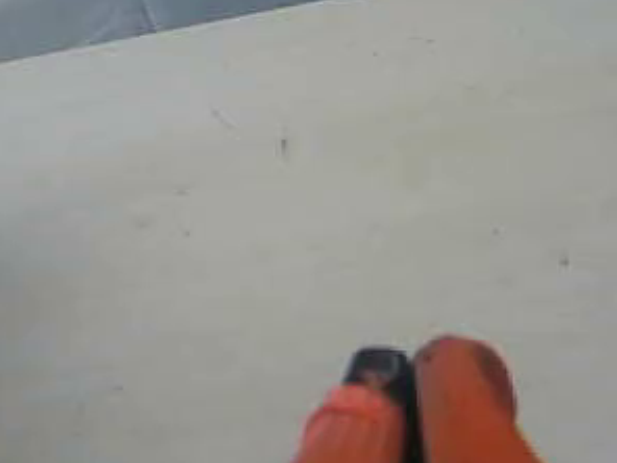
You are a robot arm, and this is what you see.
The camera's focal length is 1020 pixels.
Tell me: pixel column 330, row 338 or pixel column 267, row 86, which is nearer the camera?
Pixel column 330, row 338
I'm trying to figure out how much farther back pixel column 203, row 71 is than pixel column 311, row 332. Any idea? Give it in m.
0.223 m
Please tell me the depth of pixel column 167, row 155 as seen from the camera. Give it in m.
0.585 m
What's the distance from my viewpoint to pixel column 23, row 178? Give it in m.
0.605 m
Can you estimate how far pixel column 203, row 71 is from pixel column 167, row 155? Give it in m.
0.095 m
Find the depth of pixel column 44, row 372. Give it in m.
0.463 m
